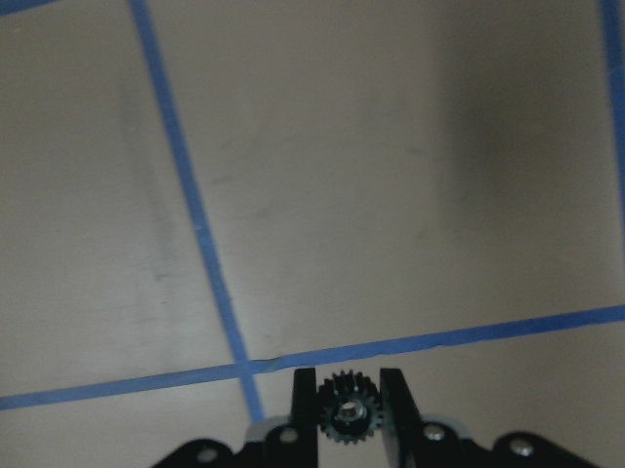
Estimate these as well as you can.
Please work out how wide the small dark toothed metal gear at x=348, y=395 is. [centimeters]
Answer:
Somewhere near 1.7 centimeters.
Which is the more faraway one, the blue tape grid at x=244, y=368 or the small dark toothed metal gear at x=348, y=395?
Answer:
The blue tape grid is the farther one.
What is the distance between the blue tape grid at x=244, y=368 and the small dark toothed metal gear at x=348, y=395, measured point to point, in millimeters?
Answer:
164 millimeters or so.
